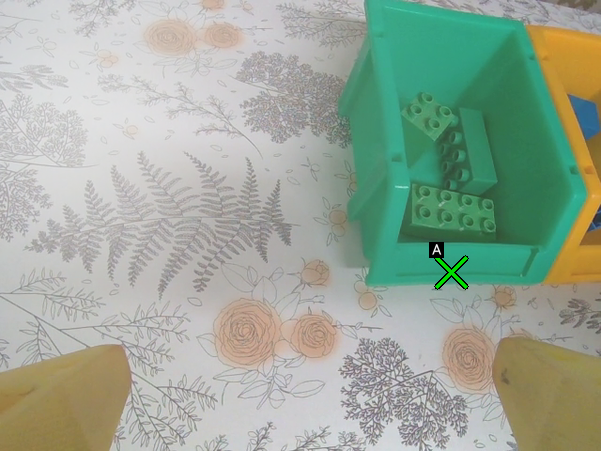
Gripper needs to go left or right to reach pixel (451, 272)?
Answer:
right
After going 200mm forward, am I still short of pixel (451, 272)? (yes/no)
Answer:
no
